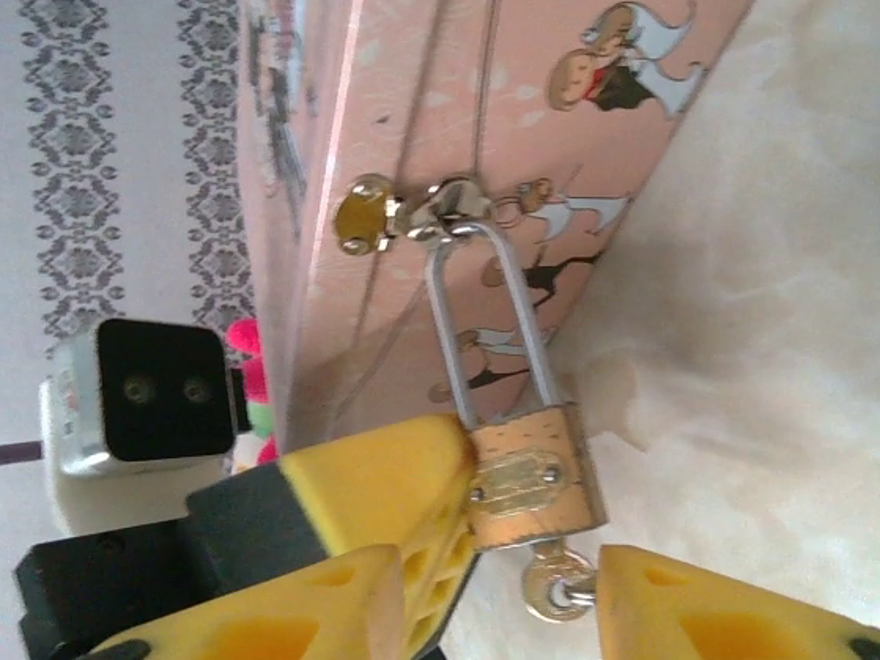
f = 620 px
### To get to the key @ (x=551, y=588) in this view, which way must the tin @ (x=402, y=147) slide, left or right?
right

### Which vertical direction in the frame gets the padlock @ (x=536, y=478) over to the key @ (x=551, y=588)?
down

### In this photo, would you say the padlock @ (x=536, y=478) is down or up from the tin @ (x=402, y=147)?
down

